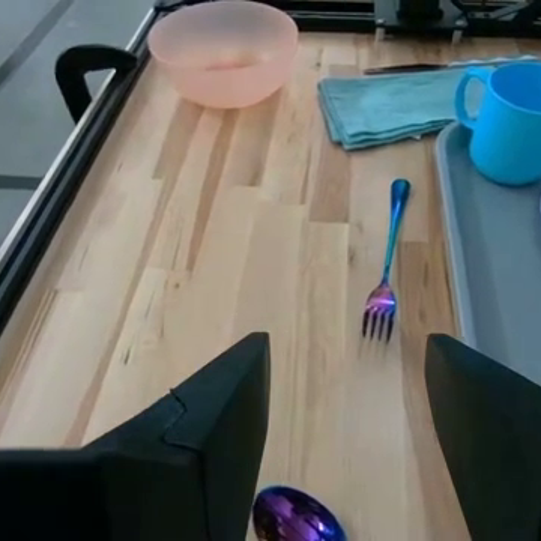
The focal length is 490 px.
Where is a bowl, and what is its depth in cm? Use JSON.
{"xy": [223, 44], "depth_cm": 66.9}
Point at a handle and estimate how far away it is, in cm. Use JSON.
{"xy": [400, 187], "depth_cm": 48.7}
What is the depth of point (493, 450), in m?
0.076
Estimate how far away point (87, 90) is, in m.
0.613
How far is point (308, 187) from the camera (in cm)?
49.5
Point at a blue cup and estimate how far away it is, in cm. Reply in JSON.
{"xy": [516, 152], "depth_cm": 45.1}
